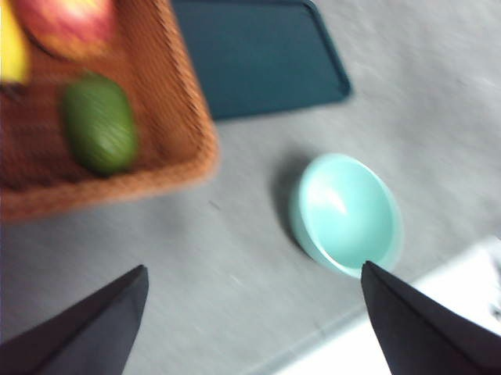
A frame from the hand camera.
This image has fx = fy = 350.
Query: Identify whether the wicker basket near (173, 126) is left or right of the gripper in the image. Answer in JSON.
Result: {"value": "left"}
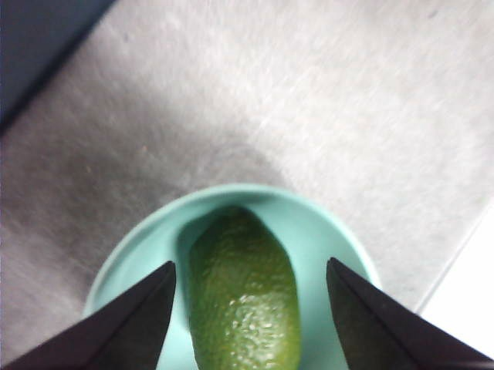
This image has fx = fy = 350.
Query: Identify whether the bowl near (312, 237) is left or right of the gripper in the image. Answer in JSON.
Result: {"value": "right"}
